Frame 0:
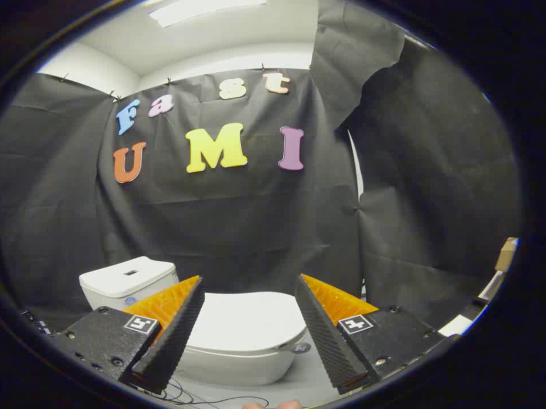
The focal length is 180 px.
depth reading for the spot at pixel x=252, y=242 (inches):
43.7
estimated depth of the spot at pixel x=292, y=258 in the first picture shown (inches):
44.4
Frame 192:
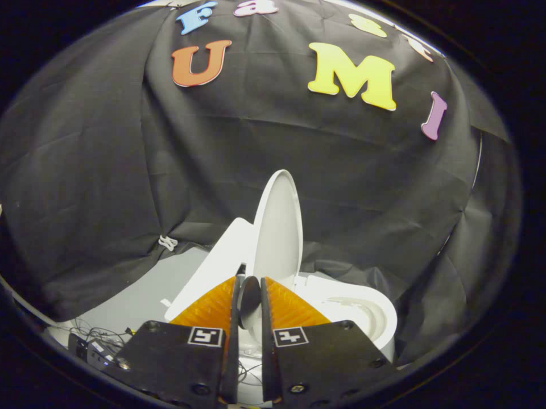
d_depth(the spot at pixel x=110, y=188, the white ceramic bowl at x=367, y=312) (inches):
7.0
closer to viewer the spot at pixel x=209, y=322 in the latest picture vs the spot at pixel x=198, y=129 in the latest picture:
spot at pixel x=209, y=322 in the latest picture
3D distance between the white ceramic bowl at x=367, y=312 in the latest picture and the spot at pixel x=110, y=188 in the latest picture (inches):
55.3
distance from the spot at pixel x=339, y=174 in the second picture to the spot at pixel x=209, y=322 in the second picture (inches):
34.4
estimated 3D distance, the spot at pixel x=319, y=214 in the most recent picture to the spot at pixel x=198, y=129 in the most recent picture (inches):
33.1
